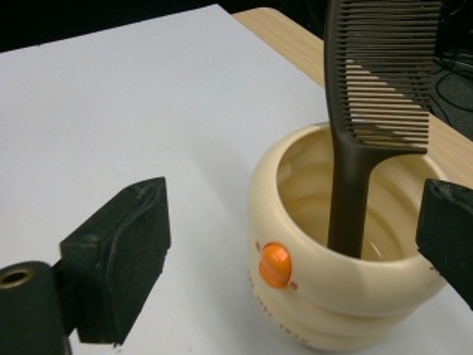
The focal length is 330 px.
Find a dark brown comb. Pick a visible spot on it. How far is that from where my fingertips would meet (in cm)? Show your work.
Where the fingertips would meet: at (292, 194), depth ≈ 11.2 cm
Dark brown comb: at (375, 94), depth ≈ 15.6 cm
Forward = object depth - fingertip depth = 15.6 - 11.2 = 4.4 cm
Right of the fingertips ≈ 4.4 cm
Down from the fingertips ≈ -4.5 cm
Straight-line distance = √(forward² + right² + down²) = √(4.4² + 4.4² + (-4.5)²) = 7.7 cm
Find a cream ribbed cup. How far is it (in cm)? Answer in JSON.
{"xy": [342, 285], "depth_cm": 12.4}
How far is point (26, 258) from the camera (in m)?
0.221
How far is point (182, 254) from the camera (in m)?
0.228
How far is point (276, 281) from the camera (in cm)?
13.5
